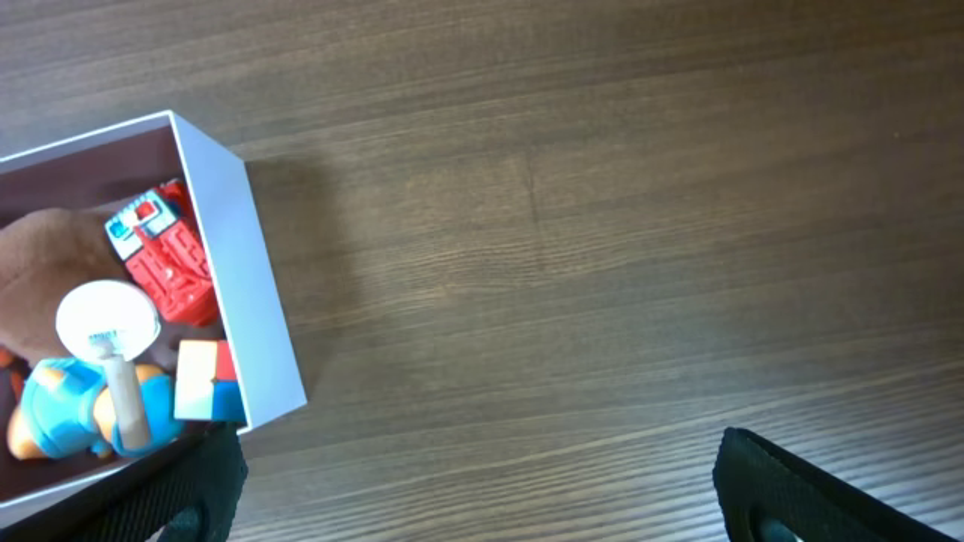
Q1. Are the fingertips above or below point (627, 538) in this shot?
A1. above

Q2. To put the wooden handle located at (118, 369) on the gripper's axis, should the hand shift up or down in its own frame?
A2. down

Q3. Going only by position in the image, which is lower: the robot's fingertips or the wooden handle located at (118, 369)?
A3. the robot's fingertips

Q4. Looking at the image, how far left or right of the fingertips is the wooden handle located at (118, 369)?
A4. left: 21.3 centimeters

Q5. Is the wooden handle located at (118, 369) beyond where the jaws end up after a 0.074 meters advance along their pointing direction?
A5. yes

